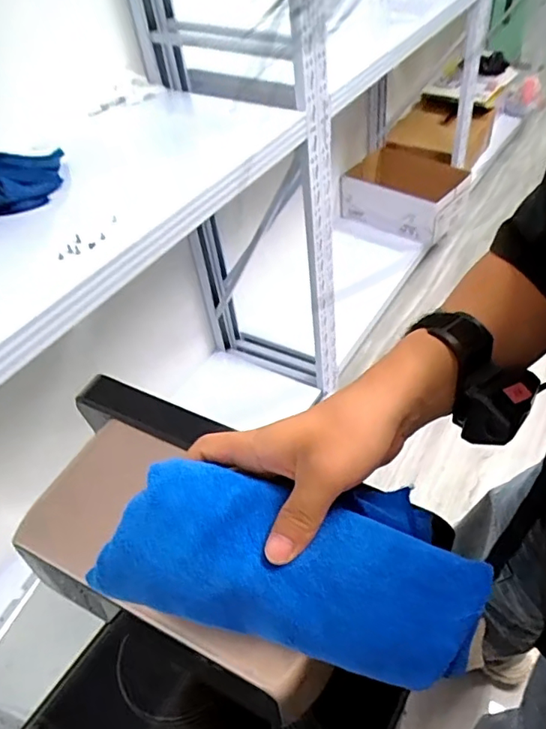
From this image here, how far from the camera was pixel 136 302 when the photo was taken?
1.416 metres

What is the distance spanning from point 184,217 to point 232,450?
0.679m

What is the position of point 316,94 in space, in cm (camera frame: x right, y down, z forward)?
(9.6, -53.6, 117.5)

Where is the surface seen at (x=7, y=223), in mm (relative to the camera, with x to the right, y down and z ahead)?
(-407, -212, 939)

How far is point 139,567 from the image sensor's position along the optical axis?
0.278 meters

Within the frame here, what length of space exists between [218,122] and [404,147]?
4.863 ft

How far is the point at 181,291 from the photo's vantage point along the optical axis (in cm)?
155.1

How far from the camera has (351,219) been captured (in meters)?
2.247

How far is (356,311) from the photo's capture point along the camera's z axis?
6.842 feet

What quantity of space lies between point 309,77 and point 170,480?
3.544ft

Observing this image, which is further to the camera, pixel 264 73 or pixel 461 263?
pixel 461 263

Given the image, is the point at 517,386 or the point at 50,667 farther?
the point at 50,667

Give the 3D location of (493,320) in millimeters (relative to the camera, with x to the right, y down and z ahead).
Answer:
(158, -31, 381)

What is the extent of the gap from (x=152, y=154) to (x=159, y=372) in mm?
601

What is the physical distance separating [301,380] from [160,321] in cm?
45.2

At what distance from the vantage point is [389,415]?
11.51 inches

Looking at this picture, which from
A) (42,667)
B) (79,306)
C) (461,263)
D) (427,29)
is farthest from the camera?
(461,263)

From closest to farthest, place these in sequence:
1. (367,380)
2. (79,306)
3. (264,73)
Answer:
(367,380), (79,306), (264,73)

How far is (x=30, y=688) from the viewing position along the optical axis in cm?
104.1

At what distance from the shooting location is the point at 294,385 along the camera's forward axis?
1702 millimetres

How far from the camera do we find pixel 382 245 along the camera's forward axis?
2.124 m

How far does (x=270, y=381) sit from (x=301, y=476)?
1.427m

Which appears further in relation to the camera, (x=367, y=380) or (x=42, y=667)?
(x=42, y=667)
